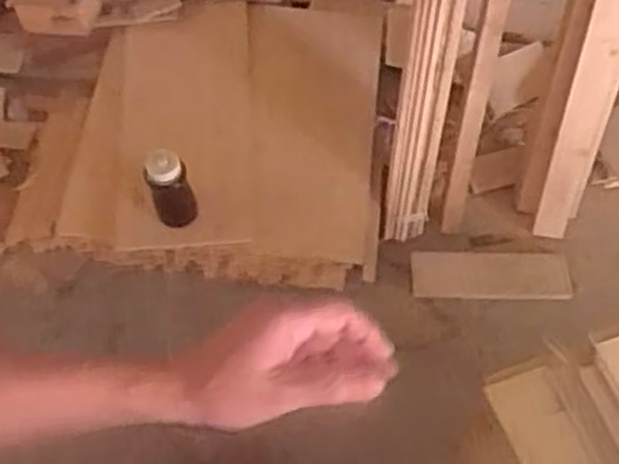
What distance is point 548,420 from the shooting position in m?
0.52

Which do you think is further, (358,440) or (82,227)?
(82,227)

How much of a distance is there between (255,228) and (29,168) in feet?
1.75

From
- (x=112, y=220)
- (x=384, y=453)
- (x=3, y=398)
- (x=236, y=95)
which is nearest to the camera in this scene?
(x=3, y=398)

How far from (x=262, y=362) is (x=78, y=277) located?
4.143 feet

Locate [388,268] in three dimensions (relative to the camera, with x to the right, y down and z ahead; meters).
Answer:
(0.162, 0.075, 1.691)

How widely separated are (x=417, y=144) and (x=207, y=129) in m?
0.49

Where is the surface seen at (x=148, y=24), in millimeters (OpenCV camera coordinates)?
(-376, -484, 1955)

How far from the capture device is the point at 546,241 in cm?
172.0

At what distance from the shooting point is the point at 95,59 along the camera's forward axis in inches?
76.81

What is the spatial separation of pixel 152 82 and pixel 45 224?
417 mm

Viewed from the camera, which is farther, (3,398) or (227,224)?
(227,224)

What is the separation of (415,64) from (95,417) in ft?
4.09

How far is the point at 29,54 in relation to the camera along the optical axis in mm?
1972

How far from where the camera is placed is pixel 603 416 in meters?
0.51

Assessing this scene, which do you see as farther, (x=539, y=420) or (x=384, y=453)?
(x=384, y=453)

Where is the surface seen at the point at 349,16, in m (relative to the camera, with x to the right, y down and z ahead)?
(0.095, -0.518, 1.989)

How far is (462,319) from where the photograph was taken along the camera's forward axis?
1.62 metres

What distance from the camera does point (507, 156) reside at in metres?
1.84

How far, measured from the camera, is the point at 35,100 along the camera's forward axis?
75.93 inches

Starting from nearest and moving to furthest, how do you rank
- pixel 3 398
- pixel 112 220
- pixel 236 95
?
pixel 3 398 → pixel 112 220 → pixel 236 95

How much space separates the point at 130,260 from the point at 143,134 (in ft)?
1.05

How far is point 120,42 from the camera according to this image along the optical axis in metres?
1.96
